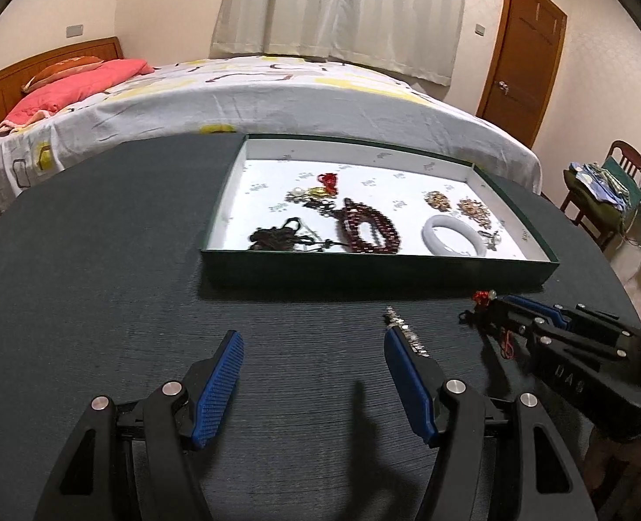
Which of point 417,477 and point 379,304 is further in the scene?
point 379,304

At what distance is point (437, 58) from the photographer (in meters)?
1.369

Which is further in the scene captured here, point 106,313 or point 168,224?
point 168,224

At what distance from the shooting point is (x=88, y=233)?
0.193m

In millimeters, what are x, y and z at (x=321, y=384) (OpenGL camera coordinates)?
(1, -68, -135)

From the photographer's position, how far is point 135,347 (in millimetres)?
129

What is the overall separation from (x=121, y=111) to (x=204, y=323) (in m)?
0.586

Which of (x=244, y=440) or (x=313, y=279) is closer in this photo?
(x=244, y=440)

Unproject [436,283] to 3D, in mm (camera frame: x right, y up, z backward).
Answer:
(88, -17, -189)

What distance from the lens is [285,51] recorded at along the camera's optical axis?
1.337 metres

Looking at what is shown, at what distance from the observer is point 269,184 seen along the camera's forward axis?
27.1cm

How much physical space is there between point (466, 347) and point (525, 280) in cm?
11.5

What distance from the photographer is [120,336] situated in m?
0.132

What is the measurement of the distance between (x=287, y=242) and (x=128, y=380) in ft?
0.465

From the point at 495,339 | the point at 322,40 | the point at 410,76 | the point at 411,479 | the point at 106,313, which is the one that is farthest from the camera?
the point at 410,76

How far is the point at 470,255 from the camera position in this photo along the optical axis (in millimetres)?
233

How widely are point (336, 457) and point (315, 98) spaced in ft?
1.764

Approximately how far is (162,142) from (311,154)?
29.8 cm

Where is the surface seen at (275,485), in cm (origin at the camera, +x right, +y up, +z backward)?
(-2.1, -10.6, -9.3)

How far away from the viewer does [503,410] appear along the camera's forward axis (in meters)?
0.064

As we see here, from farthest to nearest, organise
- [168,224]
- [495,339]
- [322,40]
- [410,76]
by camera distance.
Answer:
[410,76], [322,40], [168,224], [495,339]

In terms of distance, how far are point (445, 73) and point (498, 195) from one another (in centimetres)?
185.1

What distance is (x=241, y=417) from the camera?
115mm
